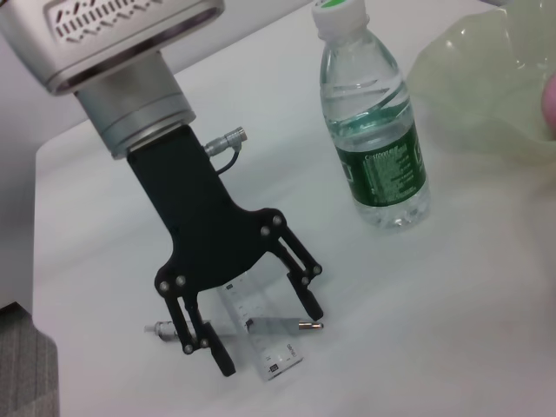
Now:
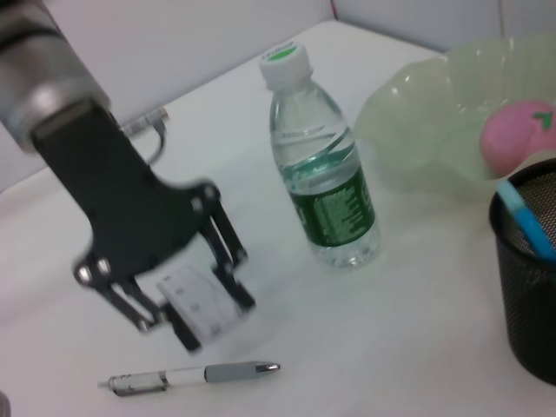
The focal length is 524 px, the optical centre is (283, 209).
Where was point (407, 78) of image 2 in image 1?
[462, 31]
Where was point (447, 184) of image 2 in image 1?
[505, 144]
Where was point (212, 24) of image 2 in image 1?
out of view
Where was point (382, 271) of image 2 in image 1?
[431, 233]
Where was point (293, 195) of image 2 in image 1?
[341, 151]
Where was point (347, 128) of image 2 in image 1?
[402, 82]
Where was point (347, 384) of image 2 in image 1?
[392, 345]
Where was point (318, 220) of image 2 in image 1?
[366, 178]
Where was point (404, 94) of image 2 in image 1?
[459, 48]
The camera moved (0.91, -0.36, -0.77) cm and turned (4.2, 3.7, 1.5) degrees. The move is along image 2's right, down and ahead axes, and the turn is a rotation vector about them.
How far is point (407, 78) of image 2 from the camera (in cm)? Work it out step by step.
In image 1: (462, 31)
Lens distortion: small
Without the rotation = (462, 31) rotated by (-4.2, -3.7, -1.5) degrees = (418, 72)
Shift in x = 418 - 407 = 11 px
Pixels from centre = 418 - 283 = 135 px
Depth = (focal length × move right - pixels from centre × move ahead) / shift = (524 × 0.91 - 135 × (-0.77)) / 11 = (476.84 - (-103.95)) / 11 = 580.79 / 11 = 52.8 cm
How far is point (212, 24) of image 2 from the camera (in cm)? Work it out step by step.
In image 1: out of view, so can't triangulate
Depth ≈ 81.5 cm
